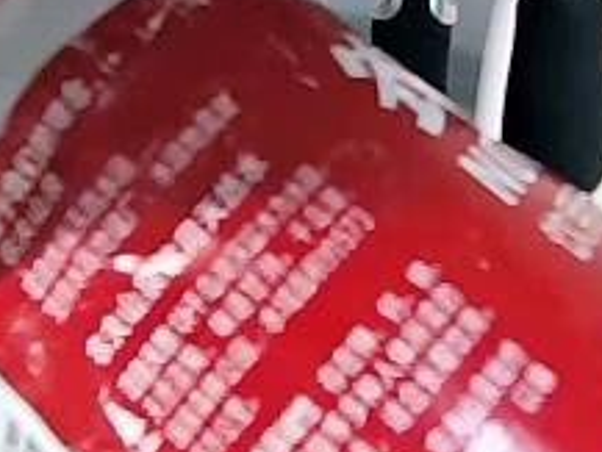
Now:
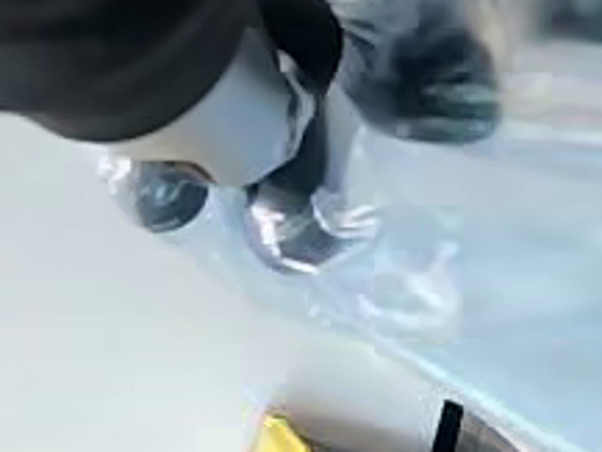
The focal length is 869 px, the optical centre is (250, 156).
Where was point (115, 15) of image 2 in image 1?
on the gripper
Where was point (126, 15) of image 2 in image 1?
on the gripper
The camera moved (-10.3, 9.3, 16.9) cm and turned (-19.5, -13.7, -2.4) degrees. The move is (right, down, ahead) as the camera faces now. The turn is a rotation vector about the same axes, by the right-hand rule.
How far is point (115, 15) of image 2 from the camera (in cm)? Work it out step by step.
Same point in image 1: it moves with the camera, so can't triangulate
Depth ~ 7.9 cm
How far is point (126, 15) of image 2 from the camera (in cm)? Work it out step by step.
Same point in image 1: it moves with the camera, so can't triangulate
Depth ~ 8.0 cm
